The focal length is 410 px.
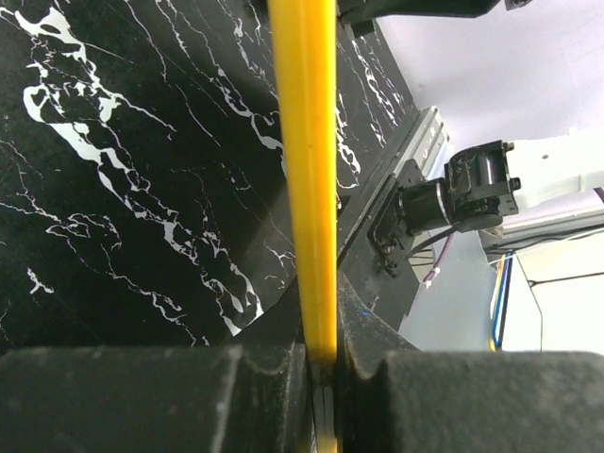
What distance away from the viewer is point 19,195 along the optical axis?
21.3 cm

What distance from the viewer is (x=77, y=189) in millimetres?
236

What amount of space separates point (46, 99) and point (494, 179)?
0.400 m

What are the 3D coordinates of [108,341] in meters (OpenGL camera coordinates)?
(-0.106, -0.063, -0.229)

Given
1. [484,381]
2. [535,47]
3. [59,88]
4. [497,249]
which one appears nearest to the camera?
[484,381]

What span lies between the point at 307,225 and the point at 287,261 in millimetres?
294

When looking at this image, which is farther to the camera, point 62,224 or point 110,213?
point 110,213

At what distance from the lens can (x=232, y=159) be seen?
330 millimetres

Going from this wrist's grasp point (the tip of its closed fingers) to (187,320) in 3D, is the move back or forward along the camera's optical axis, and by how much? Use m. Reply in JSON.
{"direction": "forward", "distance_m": 0.119}

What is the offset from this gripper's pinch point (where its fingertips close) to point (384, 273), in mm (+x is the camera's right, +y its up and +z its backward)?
(89, -35, -321)

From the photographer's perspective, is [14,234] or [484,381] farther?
[14,234]

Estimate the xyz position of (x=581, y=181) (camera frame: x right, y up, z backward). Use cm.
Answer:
(28.3, 4.5, -39.2)

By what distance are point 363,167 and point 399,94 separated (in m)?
0.215

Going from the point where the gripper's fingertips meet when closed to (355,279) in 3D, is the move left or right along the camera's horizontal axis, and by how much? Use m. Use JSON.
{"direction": "right", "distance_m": 0.049}

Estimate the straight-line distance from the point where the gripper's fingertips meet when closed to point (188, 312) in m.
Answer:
0.150

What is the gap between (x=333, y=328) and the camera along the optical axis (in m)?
0.080

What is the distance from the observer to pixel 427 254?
576mm

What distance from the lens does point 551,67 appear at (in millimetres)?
611

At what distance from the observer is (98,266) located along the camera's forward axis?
23.4 centimetres

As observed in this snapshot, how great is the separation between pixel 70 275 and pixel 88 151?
2.87 inches

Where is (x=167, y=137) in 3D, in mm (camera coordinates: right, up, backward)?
(-92, 62, -289)

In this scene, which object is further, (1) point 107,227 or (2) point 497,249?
(2) point 497,249

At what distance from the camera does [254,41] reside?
38.6 cm

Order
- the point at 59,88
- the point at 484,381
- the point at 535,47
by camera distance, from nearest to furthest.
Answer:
the point at 484,381, the point at 59,88, the point at 535,47

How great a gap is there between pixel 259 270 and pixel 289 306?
222 millimetres

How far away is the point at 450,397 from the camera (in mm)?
30

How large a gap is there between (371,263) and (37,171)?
32.4 centimetres
